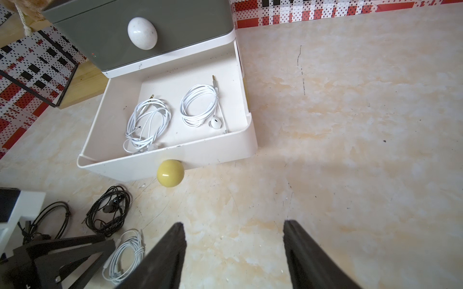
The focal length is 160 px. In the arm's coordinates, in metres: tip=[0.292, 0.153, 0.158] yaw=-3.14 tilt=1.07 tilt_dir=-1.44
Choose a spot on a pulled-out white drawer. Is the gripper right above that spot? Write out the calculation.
Pulled-out white drawer: pixel (213, 147)
Going straight down, the gripper lands at: (259, 247)
Offset right in the image ≈ -0.030 m
Offset up in the image ≈ 0.079 m
Image right, in the arm's axes = (cos(yaw), sin(yaw)) = (cos(-3.14), sin(-3.14)) = (-1.000, -0.002)
Image up, in the arm's axes = (-sin(yaw), cos(yaw)) = (0.002, -1.000)
Move = offset right · image right + offset up · image up = -0.030 · (-1.000, -0.002) + 0.079 · (0.002, -1.000) = (0.030, -0.079) m
Target = tip + move = (0.292, 0.153) + (0.030, -0.079) = (0.322, 0.074) m
Length of the move = √(0.030² + (-0.079)²) = 0.085 m
Lined up (within 0.02 m)? 0.085 ≥ 0.02, so no
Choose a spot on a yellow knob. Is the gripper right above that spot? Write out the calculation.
Yellow knob: pixel (170, 173)
Going straight down, the gripper lands at: (259, 247)
Offset right in the image ≈ -0.079 m
Offset up in the image ≈ 0.058 m
Image right, in the arm's axes = (cos(yaw), sin(yaw)) = (cos(-3.14), sin(-3.14)) = (-1.000, -0.002)
Image up, in the arm's axes = (-sin(yaw), cos(yaw)) = (0.002, -1.000)
Move = offset right · image right + offset up · image up = -0.079 · (-1.000, -0.002) + 0.058 · (0.002, -1.000) = (0.079, -0.058) m
Target = tip + move = (0.292, 0.153) + (0.079, -0.058) = (0.371, 0.095) m
Length of the move = √(0.079² + (-0.058)²) = 0.098 m
Lined up (within 0.02 m)? 0.098 ≥ 0.02, so no
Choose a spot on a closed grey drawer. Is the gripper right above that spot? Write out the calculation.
Closed grey drawer: pixel (188, 29)
Going straight down, the gripper lands at: (259, 247)
Offset right in the image ≈ -0.052 m
Offset up in the image ≈ 0.201 m
Image right, in the arm's axes = (cos(yaw), sin(yaw)) = (cos(-3.14), sin(-3.14)) = (-1.000, -0.002)
Image up, in the arm's axes = (-sin(yaw), cos(yaw)) = (0.002, -1.000)
Move = offset right · image right + offset up · image up = -0.052 · (-1.000, -0.002) + 0.201 · (0.002, -1.000) = (0.052, -0.201) m
Target = tip + move = (0.292, 0.153) + (0.052, -0.201) = (0.344, -0.048) m
Length of the move = √(0.052² + (-0.201)²) = 0.208 m
Lined up (within 0.02 m)? 0.208 ≥ 0.02, so no
